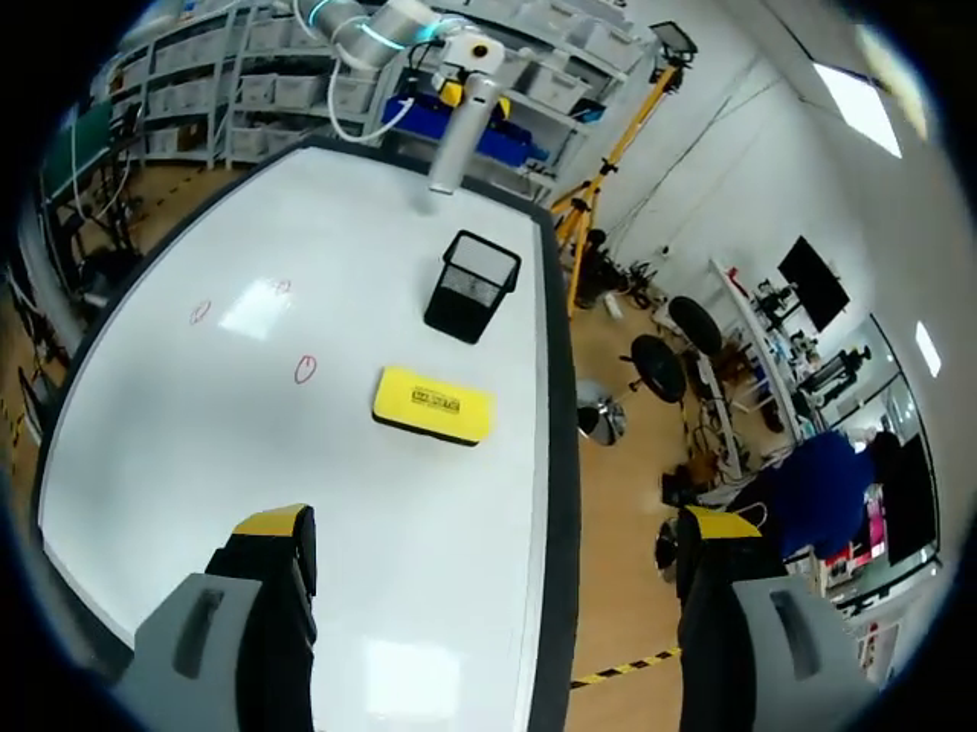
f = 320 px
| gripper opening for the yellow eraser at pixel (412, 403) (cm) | 5.3 |
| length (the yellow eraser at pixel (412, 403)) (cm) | 11.2 |
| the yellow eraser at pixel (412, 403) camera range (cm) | 28.5 |
